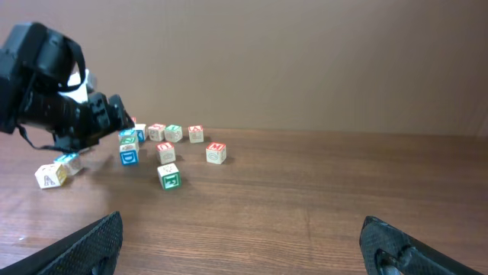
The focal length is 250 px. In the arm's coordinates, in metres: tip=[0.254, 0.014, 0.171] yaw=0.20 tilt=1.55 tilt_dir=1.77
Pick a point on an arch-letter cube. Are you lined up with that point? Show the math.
Arch-letter cube: pixel (216, 149)
Spot straight below the gripper: below the picture
Gap right in the picture ≈ -0.051 m
Gap up in the picture ≈ 0.352 m
Picture right, in the arm's axes = (cos(yaw), sin(yaw)) = (cos(0.20), sin(0.20)) = (0.980, 0.199)
Picture up, in the arm's axes = (-sin(yaw), cos(yaw)) = (-0.199, 0.980)
Move = gap right × picture right + gap up × picture up = -0.051 × (0.980, 0.199) + 0.352 × (-0.199, 0.980) = (-0.120, 0.335) m
Goal = tip + move = (0.254, 0.014) + (-0.120, 0.335) = (0.134, 0.349) m
Distance to move = √((-0.120)² + 0.335²) = 0.356 m
Lined up (within 0.02 m)? 0.356 ≥ 0.02, so no
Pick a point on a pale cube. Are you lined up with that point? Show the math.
Pale cube: pixel (51, 175)
Spot straight below the gripper: below the picture
Gap right in the picture ≈ -0.318 m
Gap up in the picture ≈ 0.268 m
Picture right, in the arm's axes = (cos(yaw), sin(yaw)) = (cos(0.20), sin(0.20)) = (0.980, 0.199)
Picture up, in the arm's axes = (-sin(yaw), cos(yaw)) = (-0.199, 0.980)
Move = gap right × picture right + gap up × picture up = -0.318 × (0.980, 0.199) + 0.268 × (-0.199, 0.980) = (-0.365, 0.199) m
Goal = tip + move = (0.254, 0.014) + (-0.365, 0.199) = (-0.111, 0.213) m
Distance to move = √((-0.365)² + 0.199²) = 0.416 m
Lined up (within 0.02 m)? 0.416 ≥ 0.02, so no
